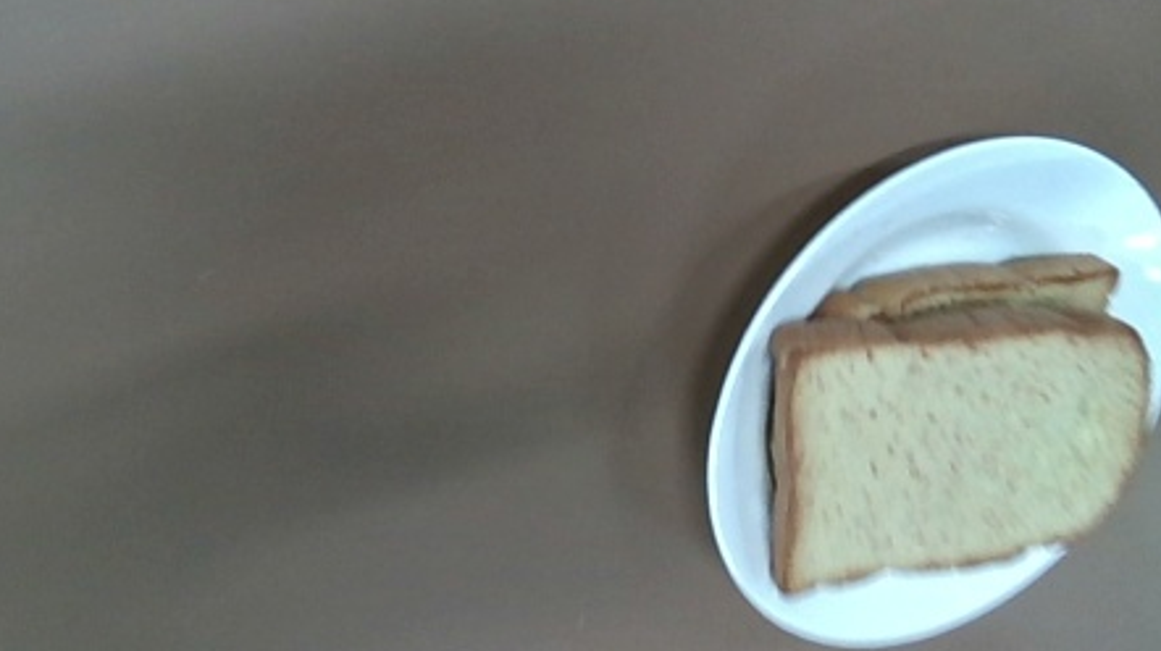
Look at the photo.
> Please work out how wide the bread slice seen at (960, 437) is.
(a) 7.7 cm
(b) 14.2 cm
(b)
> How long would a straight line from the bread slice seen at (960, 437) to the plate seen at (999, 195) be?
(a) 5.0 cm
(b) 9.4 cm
(b)
